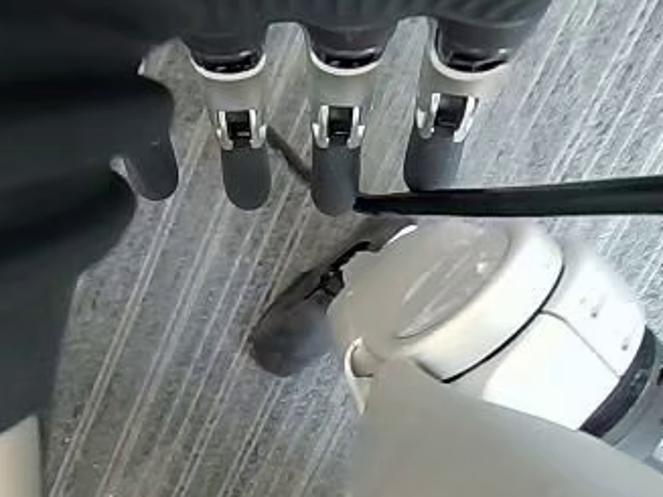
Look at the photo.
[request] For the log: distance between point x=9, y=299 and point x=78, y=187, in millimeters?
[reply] Straight line: 13 millimeters.
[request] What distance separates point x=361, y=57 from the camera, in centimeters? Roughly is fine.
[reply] Estimated at 15 centimeters.
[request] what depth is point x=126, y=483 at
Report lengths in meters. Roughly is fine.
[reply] The depth is 0.59 meters.
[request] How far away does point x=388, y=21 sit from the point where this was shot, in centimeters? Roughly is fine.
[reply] About 10 centimeters.
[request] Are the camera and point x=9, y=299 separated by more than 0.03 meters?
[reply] Yes.
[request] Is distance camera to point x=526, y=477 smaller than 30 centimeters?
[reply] Yes.
